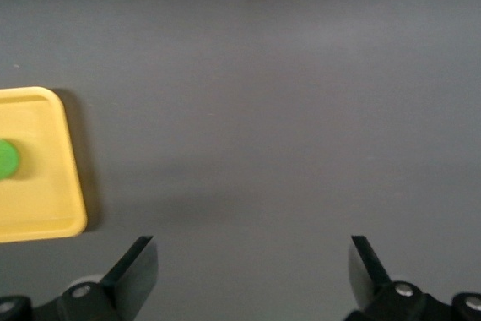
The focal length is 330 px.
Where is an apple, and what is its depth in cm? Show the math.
Pixel: (4, 159)
Endpoints: (8, 142), (8, 177)
Apparent span = 177 - 142 = 35 px
True span ≈ 6.0 cm
Distance = focal length · true span / apparent span = 330 · 6.0 / 35 = 56.6 cm
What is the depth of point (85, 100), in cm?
55.1
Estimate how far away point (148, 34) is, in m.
0.53
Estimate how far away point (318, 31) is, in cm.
53.6
